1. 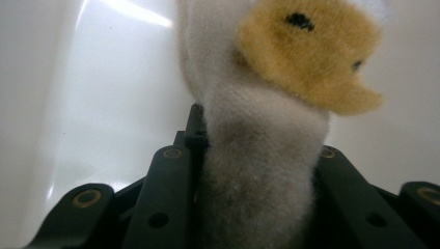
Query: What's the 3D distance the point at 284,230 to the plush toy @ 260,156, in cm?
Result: roughly 2.2 cm
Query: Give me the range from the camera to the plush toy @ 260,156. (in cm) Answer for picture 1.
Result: Roughly 6.5 cm from the viewpoint.
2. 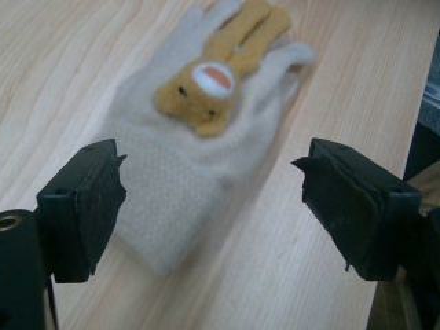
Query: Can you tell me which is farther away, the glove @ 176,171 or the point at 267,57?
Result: It would be the point at 267,57.
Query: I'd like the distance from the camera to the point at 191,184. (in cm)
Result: Estimated at 14.7 cm.
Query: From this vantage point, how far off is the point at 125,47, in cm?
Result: That's 21.6 cm.
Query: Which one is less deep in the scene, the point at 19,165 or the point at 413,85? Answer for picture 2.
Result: the point at 19,165
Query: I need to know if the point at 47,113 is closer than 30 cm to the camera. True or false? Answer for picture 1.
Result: true
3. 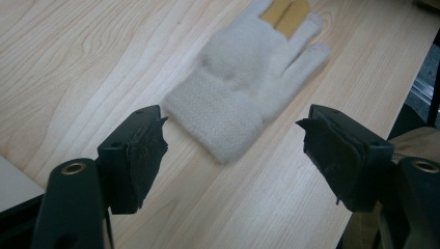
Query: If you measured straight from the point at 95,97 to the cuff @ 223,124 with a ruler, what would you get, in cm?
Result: About 11.3 cm apart.
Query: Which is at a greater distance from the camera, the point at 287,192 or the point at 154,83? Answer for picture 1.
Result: Looks like the point at 154,83.
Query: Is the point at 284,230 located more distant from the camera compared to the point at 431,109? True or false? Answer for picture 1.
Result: false
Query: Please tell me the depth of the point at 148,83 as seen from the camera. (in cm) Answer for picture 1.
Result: Depth: 14.0 cm.
